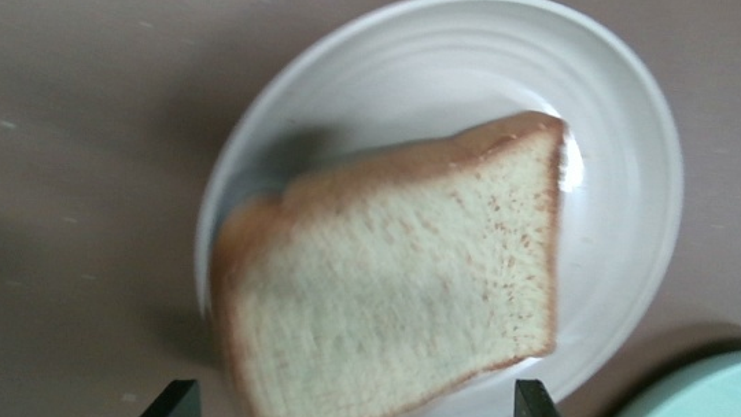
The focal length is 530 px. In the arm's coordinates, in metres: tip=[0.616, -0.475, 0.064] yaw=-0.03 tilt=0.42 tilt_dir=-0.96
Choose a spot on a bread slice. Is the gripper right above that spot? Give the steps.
Bread slice: at (375, 286)
Where the gripper would land: (342, 329)
Gap right in the picture ≈ 0.013 m
Gap up in the picture ≈ 0.015 m
Picture right, in the arm's axes = (cos(yaw), sin(yaw)) = (cos(-0.03), sin(-0.03)) = (1.000, -0.030)
Picture up, in the arm's axes = (-sin(yaw), cos(yaw)) = (0.030, 1.000)
Move = gap right × picture right + gap up × picture up = 0.013 × (1.000, -0.030) + 0.015 × (0.030, 1.000) = (0.013, 0.015) m
Goal = tip + move = (0.616, -0.475) + (0.013, 0.015) = (0.629, -0.460) m
Length of the move = √(0.013² + 0.015²) = 0.01985 m
Lined up (within 0.02 m)? 0.01985 < 0.02, so yes
